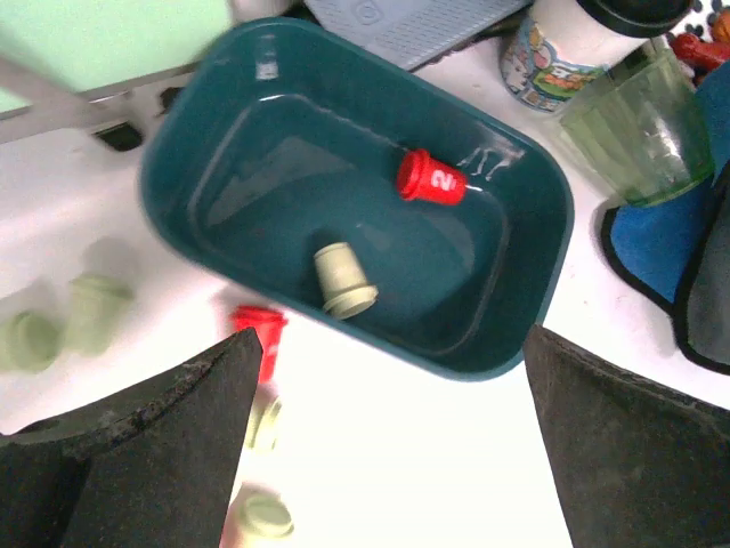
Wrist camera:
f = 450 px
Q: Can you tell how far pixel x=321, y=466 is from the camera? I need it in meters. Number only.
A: 0.284
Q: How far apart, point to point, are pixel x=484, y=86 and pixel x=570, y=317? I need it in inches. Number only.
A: 7.8
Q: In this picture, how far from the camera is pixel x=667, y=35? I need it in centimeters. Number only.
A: 36.5
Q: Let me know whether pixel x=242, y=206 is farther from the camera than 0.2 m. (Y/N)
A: Y
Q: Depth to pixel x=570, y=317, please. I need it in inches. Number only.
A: 13.4
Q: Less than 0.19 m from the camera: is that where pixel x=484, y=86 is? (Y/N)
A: N
